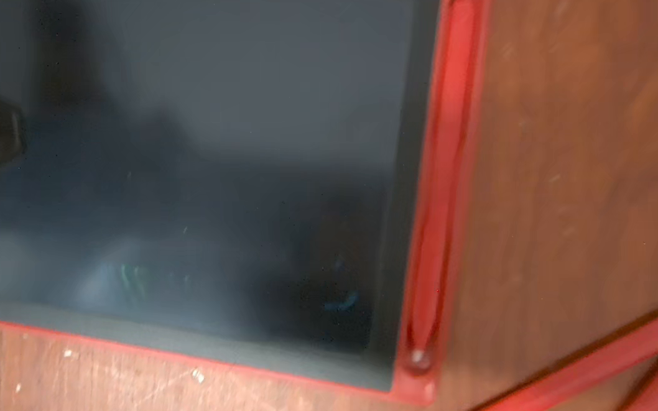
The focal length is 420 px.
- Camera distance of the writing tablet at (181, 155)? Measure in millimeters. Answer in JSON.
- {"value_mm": 151}
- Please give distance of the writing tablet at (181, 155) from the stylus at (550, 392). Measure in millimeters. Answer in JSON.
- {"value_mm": 150}
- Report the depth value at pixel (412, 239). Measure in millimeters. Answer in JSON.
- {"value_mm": 149}
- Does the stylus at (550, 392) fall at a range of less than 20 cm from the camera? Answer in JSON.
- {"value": true}
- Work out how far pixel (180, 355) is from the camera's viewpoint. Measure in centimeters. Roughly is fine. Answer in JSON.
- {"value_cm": 15}
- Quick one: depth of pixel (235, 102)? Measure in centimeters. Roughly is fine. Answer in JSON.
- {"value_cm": 15}
